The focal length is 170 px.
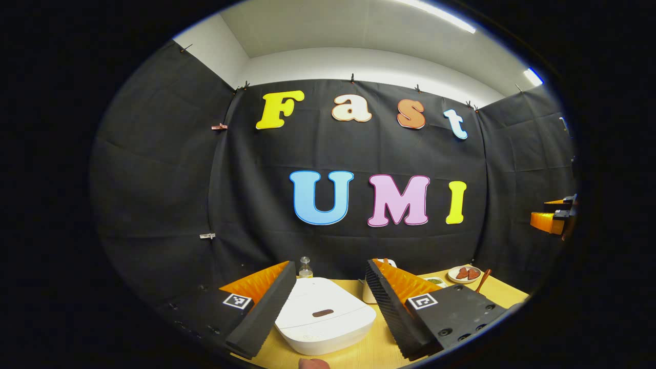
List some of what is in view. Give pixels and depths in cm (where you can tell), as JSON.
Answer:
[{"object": "white rice cooker", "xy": [325, 320]}, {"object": "small bottle", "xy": [305, 267], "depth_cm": 63.0}, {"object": "table", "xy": [377, 348]}, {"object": "plate", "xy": [464, 274]}, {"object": "wooden spoon", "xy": [483, 279]}]

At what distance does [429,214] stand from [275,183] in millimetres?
866

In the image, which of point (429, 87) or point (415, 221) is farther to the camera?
point (429, 87)

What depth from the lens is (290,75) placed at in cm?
97.1

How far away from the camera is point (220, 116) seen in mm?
829

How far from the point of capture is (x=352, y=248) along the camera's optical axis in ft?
2.583

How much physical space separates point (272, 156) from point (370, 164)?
540 millimetres

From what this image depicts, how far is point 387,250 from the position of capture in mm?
770

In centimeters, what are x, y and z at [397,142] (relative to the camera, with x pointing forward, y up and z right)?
(85.5, 28.6, 39.9)

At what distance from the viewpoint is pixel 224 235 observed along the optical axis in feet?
2.634

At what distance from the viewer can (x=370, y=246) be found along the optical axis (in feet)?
2.566

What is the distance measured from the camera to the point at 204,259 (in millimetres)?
672

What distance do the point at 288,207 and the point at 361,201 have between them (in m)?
0.378

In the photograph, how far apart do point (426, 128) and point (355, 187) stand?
2.110 feet

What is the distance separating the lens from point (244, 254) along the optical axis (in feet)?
2.635

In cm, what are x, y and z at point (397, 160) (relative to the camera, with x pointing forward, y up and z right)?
(84.1, 16.2, 38.4)

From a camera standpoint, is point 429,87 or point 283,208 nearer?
point 283,208

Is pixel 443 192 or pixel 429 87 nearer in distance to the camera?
pixel 443 192
